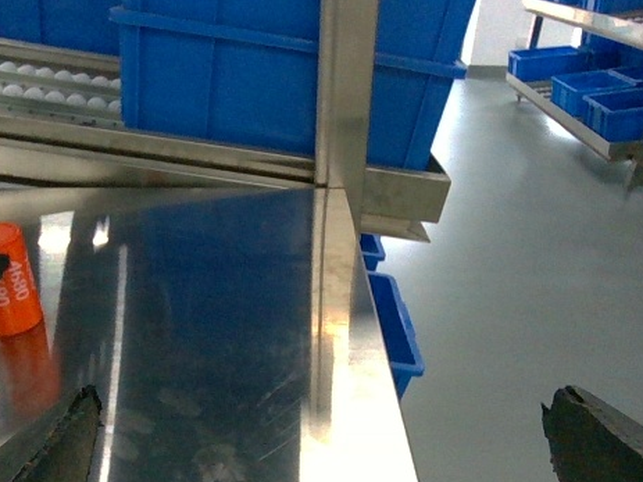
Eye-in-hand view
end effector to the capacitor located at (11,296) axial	29.9 cm.
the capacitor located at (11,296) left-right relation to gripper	Left.
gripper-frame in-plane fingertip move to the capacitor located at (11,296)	Left 22.1 cm; down 16.7 cm.
